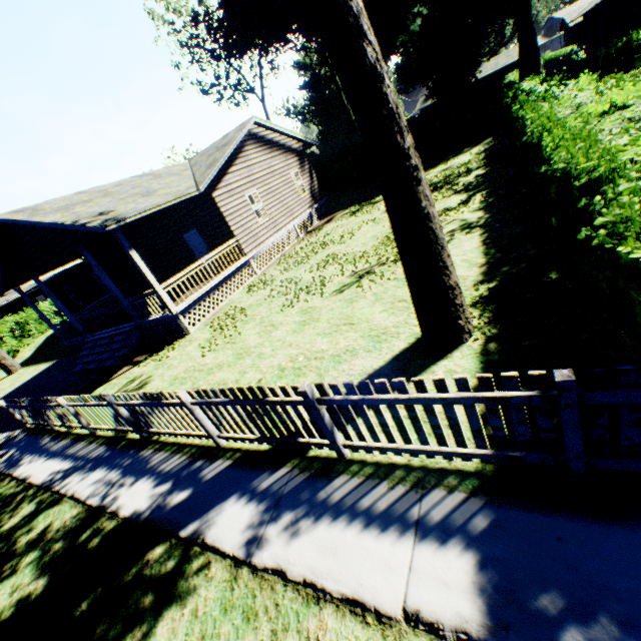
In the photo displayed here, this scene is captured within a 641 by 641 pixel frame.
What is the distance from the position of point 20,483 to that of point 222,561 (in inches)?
284

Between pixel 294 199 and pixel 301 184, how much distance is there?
1.81m

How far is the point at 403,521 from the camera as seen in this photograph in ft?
10.6

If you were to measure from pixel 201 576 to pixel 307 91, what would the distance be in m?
86.7

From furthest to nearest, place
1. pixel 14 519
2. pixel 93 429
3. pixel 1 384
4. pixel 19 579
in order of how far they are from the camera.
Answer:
pixel 1 384 → pixel 93 429 → pixel 14 519 → pixel 19 579

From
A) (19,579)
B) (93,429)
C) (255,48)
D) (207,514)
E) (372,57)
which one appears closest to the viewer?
(372,57)

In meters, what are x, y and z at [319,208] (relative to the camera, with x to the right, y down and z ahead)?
(-0.04, -7.83, 22.48)

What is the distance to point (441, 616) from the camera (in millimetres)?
2525

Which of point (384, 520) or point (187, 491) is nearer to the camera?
point (384, 520)

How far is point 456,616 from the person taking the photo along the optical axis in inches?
98.0

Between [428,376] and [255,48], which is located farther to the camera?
[255,48]

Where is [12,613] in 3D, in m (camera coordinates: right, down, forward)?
(-4.21, 4.00, 4.38)

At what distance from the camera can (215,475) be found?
4980 millimetres

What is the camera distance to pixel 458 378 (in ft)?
9.56

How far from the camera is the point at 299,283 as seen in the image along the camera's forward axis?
1186 centimetres

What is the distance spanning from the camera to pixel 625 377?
7.64 feet

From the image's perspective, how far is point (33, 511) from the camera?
6320 mm

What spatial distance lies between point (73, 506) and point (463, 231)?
11.1m

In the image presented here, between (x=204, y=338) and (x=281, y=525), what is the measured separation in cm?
850

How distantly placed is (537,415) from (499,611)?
59.9 inches

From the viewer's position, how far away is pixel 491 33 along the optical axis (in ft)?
182

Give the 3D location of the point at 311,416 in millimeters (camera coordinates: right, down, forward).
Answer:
(-111, 1242, 4160)

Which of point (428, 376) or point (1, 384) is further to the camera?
point (1, 384)
